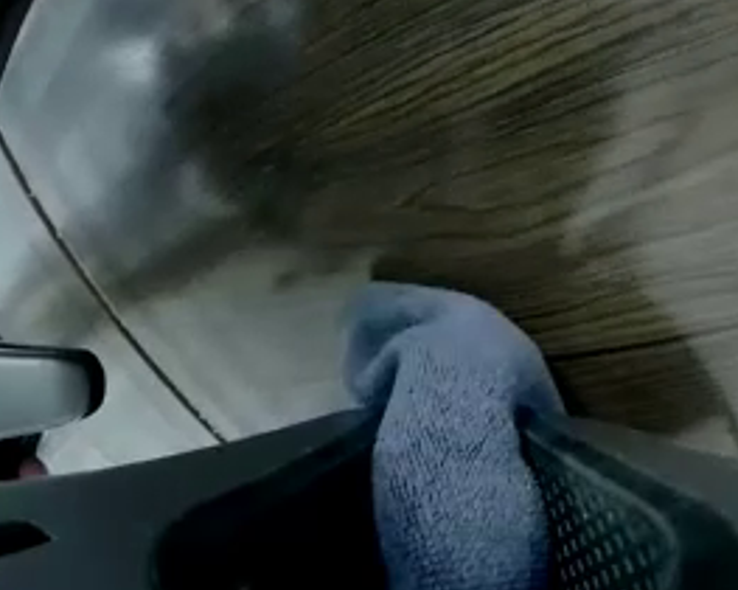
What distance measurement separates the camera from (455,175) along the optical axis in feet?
0.342

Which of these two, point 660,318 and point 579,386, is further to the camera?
point 579,386

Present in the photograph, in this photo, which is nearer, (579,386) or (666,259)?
(666,259)

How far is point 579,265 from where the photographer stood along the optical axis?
101 mm

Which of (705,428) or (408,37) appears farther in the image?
(705,428)

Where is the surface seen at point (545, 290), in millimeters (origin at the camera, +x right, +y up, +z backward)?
(48, 0, -111)

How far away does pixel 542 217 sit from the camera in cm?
9.8

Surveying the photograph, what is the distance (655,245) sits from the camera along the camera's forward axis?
0.088m

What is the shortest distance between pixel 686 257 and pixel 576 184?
34 millimetres

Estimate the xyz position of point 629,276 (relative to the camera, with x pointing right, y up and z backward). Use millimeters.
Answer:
(67, 3, -97)

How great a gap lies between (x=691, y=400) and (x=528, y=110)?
0.104m

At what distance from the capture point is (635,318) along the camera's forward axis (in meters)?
0.103

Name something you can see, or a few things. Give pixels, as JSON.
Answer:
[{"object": "blue cloth", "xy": [439, 375]}]

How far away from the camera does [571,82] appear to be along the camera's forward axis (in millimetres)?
76

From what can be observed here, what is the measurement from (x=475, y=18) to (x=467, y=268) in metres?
0.068

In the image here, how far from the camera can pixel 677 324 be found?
0.098m

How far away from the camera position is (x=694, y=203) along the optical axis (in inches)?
3.05

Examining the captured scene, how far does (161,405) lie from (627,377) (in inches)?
11.32
